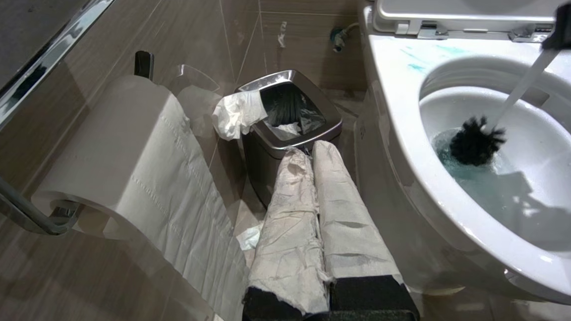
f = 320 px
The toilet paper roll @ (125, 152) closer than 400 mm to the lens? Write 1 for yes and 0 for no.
1
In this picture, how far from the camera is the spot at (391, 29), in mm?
Close to 627 mm.
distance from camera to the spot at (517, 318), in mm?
743 mm or so.
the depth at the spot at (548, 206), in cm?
Depth: 52.9 cm.
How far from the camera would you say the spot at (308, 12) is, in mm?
The depth is 1001 mm.
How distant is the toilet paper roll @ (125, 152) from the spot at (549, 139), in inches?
I get 26.9 in.
